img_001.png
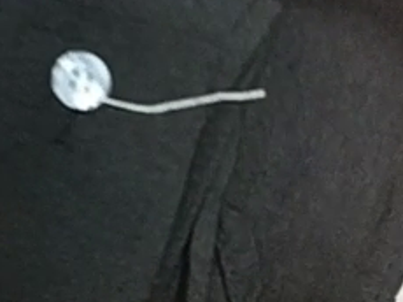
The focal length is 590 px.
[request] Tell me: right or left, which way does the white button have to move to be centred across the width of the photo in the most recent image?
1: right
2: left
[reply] 1
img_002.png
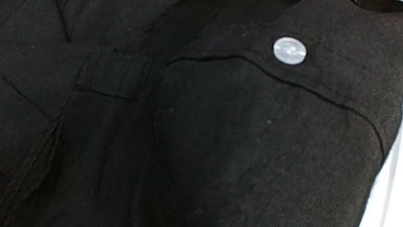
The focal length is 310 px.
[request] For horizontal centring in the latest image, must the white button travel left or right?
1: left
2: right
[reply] 1
